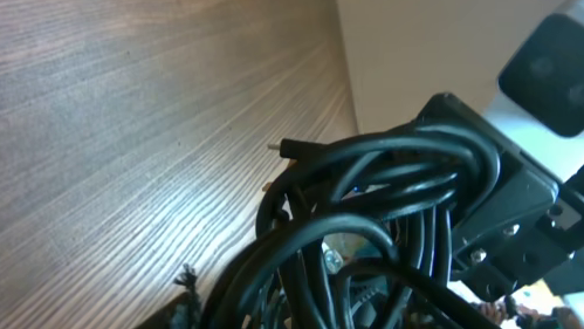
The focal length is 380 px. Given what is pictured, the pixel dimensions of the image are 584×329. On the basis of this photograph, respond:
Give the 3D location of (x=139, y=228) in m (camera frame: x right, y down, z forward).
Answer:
(-0.130, 0.056, 0.329)

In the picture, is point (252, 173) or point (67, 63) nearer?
point (67, 63)

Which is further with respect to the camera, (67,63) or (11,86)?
(67,63)

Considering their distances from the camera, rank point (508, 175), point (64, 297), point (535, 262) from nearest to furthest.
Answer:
point (508, 175) → point (535, 262) → point (64, 297)

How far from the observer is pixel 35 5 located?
0.26 meters

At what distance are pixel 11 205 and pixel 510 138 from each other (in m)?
0.28

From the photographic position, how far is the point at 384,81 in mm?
827

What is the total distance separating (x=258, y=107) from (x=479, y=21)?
477mm

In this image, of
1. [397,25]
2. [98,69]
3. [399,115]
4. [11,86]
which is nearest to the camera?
[11,86]

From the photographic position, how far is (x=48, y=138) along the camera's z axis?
264mm

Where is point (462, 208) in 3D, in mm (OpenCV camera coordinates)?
(69, 18, 150)

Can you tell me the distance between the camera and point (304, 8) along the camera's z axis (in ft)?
2.09

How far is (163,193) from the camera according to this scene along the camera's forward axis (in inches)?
13.97

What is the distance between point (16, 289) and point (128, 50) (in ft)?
0.64

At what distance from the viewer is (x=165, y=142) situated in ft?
1.18

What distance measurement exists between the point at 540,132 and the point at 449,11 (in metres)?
0.64

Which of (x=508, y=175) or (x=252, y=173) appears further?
(x=252, y=173)

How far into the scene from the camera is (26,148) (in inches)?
9.87

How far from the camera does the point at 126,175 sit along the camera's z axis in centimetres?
32.0

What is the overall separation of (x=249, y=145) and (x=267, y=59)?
0.422ft

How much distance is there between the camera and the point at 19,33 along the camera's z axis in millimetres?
249

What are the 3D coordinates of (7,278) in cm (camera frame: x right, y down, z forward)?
(-17.6, 7.1, 23.9)

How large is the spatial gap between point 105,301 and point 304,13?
52.1cm
